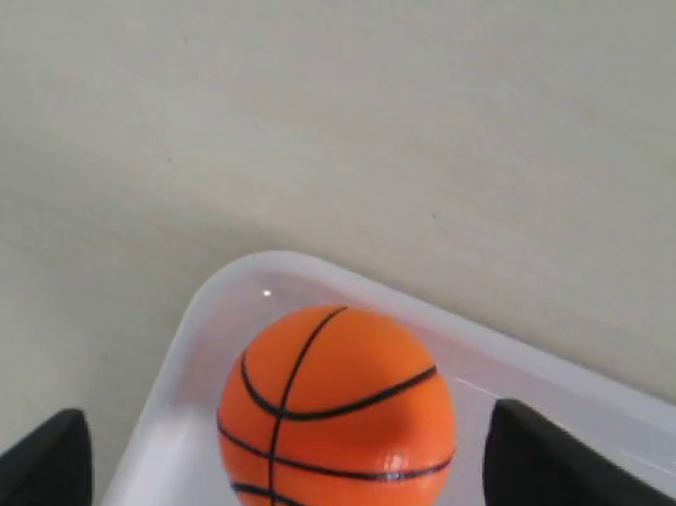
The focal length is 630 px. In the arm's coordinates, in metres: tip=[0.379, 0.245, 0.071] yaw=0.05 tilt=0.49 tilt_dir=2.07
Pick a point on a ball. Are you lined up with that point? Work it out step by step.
Ball: pixel (334, 418)
Going straight down, the gripper lands at: (299, 438)
Error right in the image: about 0.007 m
Error up in the image: about 0.005 m
Image right, in the arm's axes = (cos(yaw), sin(yaw)) = (cos(0.05), sin(0.05)) = (0.999, 0.050)
Image up, in the arm's axes = (-sin(yaw), cos(yaw)) = (-0.050, 0.999)
Move = error right * image right + error up * image up = 0.007 * (0.999, 0.050) + 0.005 * (-0.050, 0.999) = (0.007, 0.005) m
Target = tip + move = (0.379, 0.245) + (0.007, 0.005) = (0.386, 0.250) m
Length of the move = sqrt(0.007^2 + 0.005^2) = 0.009 m
Lined up (within 0.02 m)? 0.009 < 0.02, so yes
